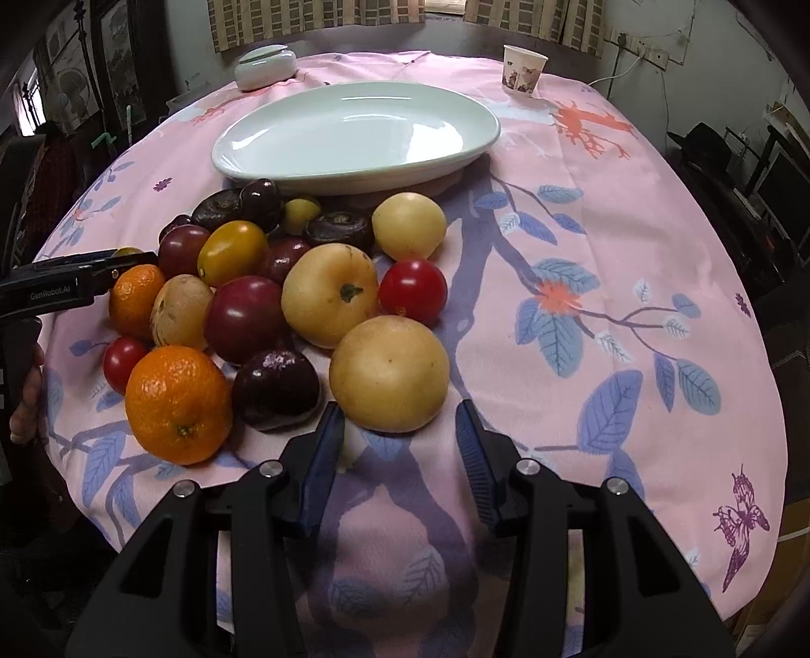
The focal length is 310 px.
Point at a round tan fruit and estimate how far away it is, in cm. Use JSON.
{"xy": [389, 368], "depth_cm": 10.5}
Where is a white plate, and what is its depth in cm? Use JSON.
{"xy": [355, 138], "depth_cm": 24.5}
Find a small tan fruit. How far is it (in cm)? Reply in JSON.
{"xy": [181, 304], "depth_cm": 11.7}
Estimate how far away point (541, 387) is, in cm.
12.6
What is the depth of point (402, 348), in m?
0.11
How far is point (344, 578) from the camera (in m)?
0.07
